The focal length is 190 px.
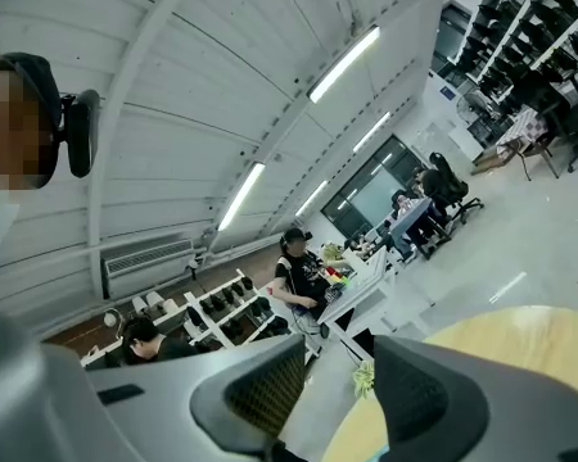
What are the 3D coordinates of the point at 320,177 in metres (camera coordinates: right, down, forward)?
(0.718, -1.278, 4.535)

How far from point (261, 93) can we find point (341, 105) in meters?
1.819

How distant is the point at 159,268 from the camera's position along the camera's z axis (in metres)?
2.769

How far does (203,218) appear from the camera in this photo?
326.1 cm

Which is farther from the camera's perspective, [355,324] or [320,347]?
[320,347]

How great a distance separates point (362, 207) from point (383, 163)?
1.217 metres

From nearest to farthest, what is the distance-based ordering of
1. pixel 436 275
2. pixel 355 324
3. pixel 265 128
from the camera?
pixel 355 324 → pixel 436 275 → pixel 265 128

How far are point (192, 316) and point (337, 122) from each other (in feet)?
13.504

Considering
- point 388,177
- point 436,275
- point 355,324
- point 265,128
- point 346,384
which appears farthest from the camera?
point 388,177

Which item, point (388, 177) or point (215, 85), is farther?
point (388, 177)

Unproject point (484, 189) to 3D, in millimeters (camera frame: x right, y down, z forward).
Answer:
(3485, -843, 2393)

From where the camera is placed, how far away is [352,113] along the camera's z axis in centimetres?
361.6

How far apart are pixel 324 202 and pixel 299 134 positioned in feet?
6.517

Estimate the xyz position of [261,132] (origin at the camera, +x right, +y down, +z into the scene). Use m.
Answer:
(-0.421, -1.357, 2.621)

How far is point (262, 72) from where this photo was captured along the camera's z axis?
6.007ft

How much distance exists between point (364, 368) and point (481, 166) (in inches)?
221.15

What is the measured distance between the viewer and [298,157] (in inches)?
148.28

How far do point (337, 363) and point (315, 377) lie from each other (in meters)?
0.416

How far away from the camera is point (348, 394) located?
147.6 cm

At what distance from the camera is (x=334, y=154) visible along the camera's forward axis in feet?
13.704

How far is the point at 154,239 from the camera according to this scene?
8.575 ft

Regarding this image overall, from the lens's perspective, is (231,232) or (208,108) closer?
(208,108)

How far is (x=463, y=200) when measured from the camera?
293.1 centimetres
